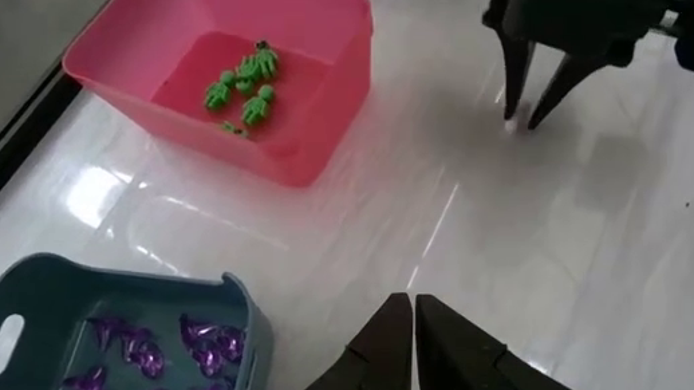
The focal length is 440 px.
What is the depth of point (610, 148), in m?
0.287
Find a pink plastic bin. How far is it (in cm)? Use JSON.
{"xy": [153, 51], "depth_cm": 34.2}
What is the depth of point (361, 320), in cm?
26.8
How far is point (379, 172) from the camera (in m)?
0.304
